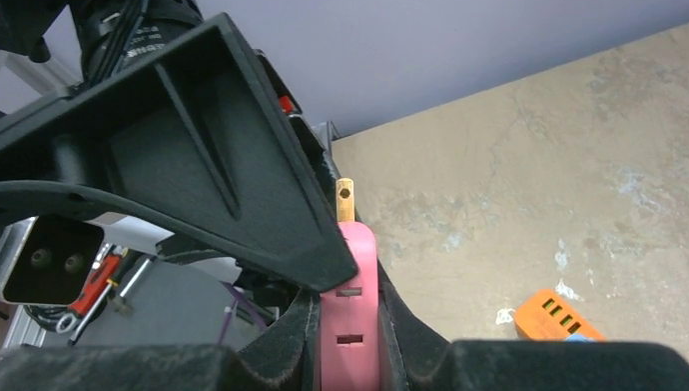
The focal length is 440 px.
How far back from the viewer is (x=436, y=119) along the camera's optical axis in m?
0.646

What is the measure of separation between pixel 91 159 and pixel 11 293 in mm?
100

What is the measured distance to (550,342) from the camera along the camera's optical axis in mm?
35

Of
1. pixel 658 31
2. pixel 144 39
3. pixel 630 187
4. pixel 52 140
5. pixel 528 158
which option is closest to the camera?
pixel 52 140

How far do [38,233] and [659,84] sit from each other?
2.155 feet

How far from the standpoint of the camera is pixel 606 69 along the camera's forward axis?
22.81 inches

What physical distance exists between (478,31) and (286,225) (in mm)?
578

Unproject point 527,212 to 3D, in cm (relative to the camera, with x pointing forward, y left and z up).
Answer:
(51.2, -22.0, -2.0)

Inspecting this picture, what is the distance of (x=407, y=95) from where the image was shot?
2.238 feet

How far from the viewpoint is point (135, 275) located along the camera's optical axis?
677 mm

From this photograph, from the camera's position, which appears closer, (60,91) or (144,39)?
(60,91)

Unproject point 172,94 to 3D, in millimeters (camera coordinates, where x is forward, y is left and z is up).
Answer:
(120, 47, 28)

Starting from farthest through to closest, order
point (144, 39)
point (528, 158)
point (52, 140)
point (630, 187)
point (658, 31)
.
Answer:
point (658, 31)
point (528, 158)
point (630, 187)
point (144, 39)
point (52, 140)

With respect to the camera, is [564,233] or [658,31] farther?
[658,31]

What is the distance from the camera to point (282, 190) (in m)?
0.119

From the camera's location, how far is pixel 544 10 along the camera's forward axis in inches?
22.89

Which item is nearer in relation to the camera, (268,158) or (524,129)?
(268,158)

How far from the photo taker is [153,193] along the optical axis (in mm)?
128

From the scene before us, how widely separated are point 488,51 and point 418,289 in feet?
1.191

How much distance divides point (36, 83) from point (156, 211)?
0.600 metres

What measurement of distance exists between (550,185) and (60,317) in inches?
28.63

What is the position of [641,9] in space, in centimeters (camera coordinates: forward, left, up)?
(58.6, -41.3, 25.9)

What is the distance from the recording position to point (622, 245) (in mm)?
450
